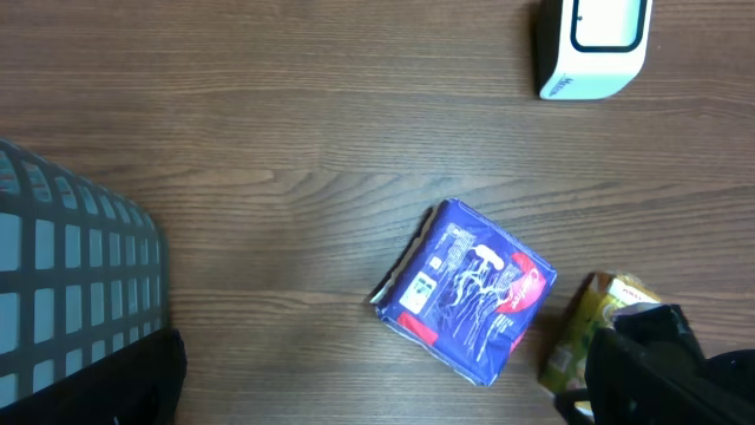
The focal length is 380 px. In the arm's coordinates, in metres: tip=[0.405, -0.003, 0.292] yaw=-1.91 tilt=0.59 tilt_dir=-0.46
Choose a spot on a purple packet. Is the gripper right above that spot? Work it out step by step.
Purple packet: at (460, 296)
Spot straight below the gripper: (354, 285)
Gap right in the picture ≈ 0.092 m
Gap up in the picture ≈ -0.006 m
Picture right, in the arm's axes = (cos(yaw), sin(yaw)) = (cos(-1.91), sin(-1.91)) = (-0.333, -0.943)
Picture up, in the arm's axes = (-sin(yaw), cos(yaw)) = (0.943, -0.333)
Move = gap right × picture right + gap up × picture up = 0.092 × (-0.333, -0.943) + (-0.006) × (0.943, -0.333) = (-0.036, -0.085) m
Goal = tip + move = (0.405, -0.003) + (-0.036, -0.085) = (0.369, -0.088) m
Length of the move = √((-0.036)² + (-0.085)²) = 0.092 m
Lined up (within 0.02 m)? 0.092 ≥ 0.02, so no
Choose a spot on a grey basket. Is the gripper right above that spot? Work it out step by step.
Grey basket: at (83, 241)
Spot straight below the gripper: (354, 285)
Gap right in the picture ≈ -0.169 m
Gap up in the picture ≈ 0.034 m
Picture right, in the arm's axes = (cos(yaw), sin(yaw)) = (cos(-1.91), sin(-1.91)) = (-0.333, -0.943)
Picture up, in the arm's axes = (-sin(yaw), cos(yaw)) = (0.943, -0.333)
Move = gap right × picture right + gap up × picture up = -0.169 × (-0.333, -0.943) + 0.034 × (0.943, -0.333) = (0.088, 0.148) m
Goal = tip + move = (0.405, -0.003) + (0.088, 0.148) = (0.493, 0.145) m
Length of the move = √(0.088² + 0.148²) = 0.172 m
Lined up (within 0.02 m)? 0.172 ≥ 0.02, so no
